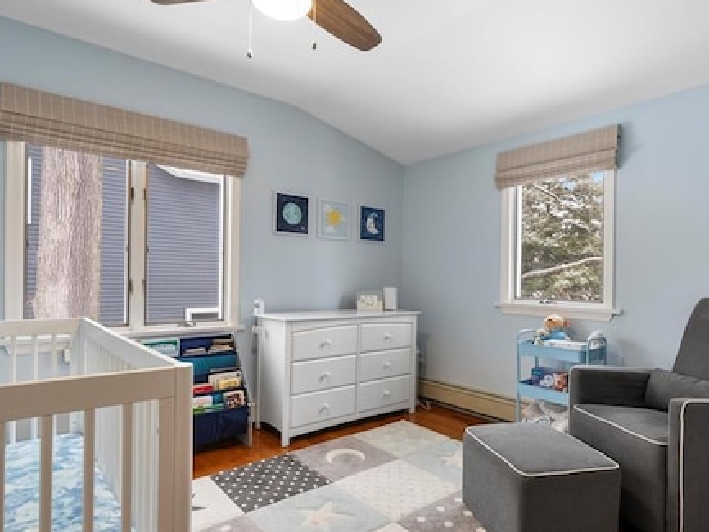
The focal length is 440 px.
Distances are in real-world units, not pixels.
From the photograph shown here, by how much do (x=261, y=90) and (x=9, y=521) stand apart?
2.80 metres

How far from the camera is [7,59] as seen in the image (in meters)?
2.35

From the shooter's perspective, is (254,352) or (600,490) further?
(254,352)

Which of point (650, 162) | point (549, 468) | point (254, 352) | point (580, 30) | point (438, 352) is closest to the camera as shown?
point (549, 468)

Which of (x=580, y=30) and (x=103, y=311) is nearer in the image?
(x=580, y=30)

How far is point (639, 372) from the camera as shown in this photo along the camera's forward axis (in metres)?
2.28

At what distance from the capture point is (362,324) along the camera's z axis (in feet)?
10.5

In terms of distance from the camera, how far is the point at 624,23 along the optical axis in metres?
2.17

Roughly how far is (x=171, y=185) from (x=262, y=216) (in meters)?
0.64

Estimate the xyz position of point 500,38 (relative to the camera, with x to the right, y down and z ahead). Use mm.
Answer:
(775, -1202, 2406)

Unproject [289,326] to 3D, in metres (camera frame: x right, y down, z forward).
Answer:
(-0.42, 0.39, 2.81)

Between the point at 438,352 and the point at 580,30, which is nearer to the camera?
the point at 580,30

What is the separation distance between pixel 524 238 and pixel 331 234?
1498 mm

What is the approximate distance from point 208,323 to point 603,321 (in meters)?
2.60

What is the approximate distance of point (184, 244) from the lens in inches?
117

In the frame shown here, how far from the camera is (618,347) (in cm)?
273

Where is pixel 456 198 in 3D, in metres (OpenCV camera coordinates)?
(0.85, -0.55, 3.71)

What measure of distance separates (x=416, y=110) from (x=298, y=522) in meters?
2.70

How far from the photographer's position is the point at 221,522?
73.8 inches

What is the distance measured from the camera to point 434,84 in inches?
114

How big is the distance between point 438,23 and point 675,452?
223cm

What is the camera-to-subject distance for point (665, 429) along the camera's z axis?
1.80 meters

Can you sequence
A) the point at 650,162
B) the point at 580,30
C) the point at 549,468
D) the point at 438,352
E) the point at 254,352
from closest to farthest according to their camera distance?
the point at 549,468, the point at 580,30, the point at 650,162, the point at 254,352, the point at 438,352
